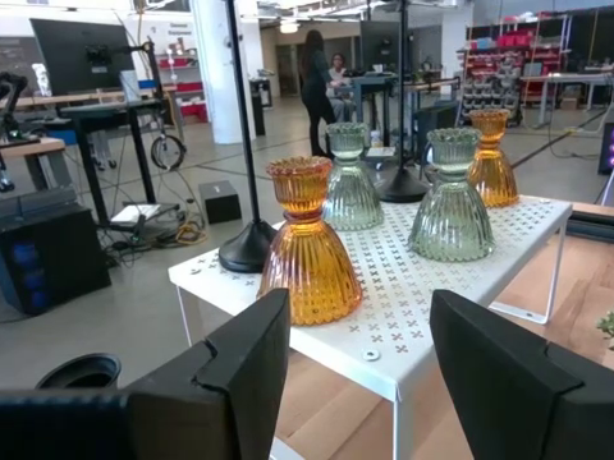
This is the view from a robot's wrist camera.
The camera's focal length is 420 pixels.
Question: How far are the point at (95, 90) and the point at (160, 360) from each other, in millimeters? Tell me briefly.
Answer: From the point at (95, 90) to the point at (160, 360) it is 2003mm.

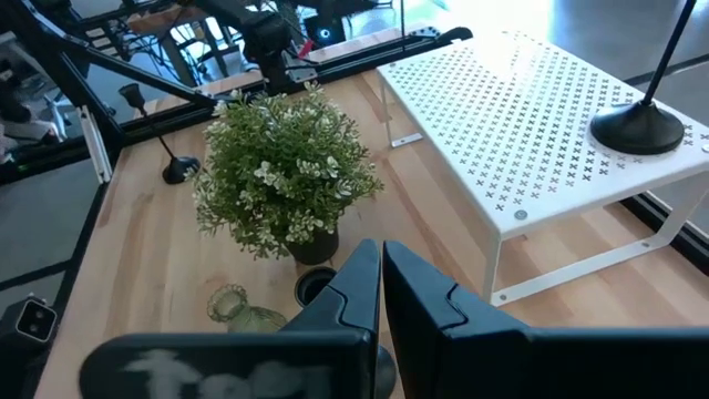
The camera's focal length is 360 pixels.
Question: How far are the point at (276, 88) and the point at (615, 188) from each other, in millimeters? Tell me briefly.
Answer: From the point at (276, 88) to the point at (615, 188) it is 657mm.

